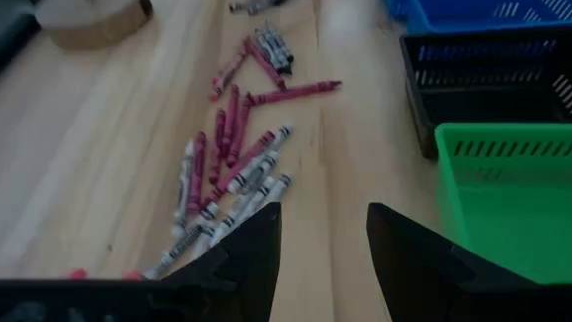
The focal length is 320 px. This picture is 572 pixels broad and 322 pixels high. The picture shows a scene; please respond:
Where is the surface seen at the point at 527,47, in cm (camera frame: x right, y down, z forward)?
(21.1, -9.9, 27.0)

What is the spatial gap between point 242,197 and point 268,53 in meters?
0.187

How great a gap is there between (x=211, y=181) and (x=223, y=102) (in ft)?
0.320

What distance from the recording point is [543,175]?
22.1 cm

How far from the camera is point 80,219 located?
0.848 feet

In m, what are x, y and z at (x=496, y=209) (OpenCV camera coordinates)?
(0.152, 0.035, 0.223)

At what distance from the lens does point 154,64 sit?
0.380 metres

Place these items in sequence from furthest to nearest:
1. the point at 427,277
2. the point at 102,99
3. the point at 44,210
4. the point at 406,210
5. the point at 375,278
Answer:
the point at 102,99 > the point at 44,210 > the point at 406,210 > the point at 375,278 > the point at 427,277

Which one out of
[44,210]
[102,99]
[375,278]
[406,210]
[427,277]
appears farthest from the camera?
[102,99]

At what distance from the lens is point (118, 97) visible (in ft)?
1.149

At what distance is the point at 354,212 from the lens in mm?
237

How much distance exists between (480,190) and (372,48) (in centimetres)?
20.1

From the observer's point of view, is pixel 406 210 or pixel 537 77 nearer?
pixel 406 210

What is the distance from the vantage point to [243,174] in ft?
0.854

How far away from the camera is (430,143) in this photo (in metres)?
0.231

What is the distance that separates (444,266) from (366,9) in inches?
16.27

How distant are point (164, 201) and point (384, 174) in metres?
0.177

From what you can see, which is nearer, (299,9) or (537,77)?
(537,77)

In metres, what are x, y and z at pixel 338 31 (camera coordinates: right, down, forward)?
(0.064, -0.156, 0.384)

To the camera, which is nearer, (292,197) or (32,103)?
(292,197)

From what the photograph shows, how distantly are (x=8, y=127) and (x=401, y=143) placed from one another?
0.391 meters

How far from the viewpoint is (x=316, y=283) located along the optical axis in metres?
0.208

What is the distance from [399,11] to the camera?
0.374m
